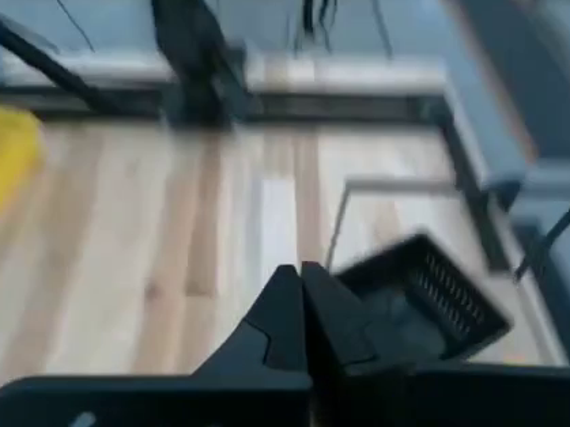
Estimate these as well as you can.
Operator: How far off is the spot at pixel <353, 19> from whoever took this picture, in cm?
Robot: ~265.0 centimeters
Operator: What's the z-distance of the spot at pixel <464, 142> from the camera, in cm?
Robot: ~66.2 centimeters
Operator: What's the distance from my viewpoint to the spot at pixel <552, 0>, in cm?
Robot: ~293.0 centimeters
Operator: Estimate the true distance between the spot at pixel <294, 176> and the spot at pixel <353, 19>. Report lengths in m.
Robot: ~2.345 meters
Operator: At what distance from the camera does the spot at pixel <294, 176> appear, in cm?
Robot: ~61.8 centimeters
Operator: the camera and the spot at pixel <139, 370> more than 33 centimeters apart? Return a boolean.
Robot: True
